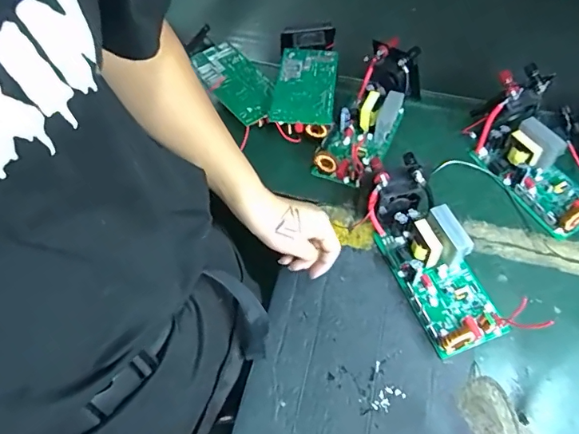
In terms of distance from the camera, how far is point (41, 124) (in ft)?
0.688

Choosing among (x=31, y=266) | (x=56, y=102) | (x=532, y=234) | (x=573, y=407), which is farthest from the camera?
(x=532, y=234)

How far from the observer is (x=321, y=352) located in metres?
0.548

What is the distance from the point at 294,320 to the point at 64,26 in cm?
44.0

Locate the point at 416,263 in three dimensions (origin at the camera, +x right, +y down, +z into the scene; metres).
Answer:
(0.158, 0.058, 0.556)

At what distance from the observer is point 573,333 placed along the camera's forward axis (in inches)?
21.08

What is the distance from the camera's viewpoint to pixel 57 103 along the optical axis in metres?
0.214

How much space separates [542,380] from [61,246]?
52.8cm

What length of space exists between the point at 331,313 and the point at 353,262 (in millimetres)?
79

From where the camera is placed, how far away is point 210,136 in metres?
0.468

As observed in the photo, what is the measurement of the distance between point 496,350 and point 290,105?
1.505 ft

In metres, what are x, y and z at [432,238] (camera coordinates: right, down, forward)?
(0.181, 0.027, 0.567)

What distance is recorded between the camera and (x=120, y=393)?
0.334 m

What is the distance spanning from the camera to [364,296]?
58.0 cm

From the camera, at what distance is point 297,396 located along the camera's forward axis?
0.523 m

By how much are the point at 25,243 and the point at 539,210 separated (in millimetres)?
623

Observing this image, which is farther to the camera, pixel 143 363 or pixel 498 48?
pixel 498 48

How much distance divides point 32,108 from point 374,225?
19.20 inches

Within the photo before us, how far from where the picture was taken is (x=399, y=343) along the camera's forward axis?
54.5 centimetres

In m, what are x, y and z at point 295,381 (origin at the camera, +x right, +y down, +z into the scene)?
(0.008, 0.193, 0.532)

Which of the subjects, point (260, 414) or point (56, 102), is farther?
point (260, 414)

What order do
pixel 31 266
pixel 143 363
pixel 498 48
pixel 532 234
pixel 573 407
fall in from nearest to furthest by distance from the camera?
1. pixel 31 266
2. pixel 143 363
3. pixel 573 407
4. pixel 532 234
5. pixel 498 48

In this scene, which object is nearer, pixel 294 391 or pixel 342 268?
pixel 294 391
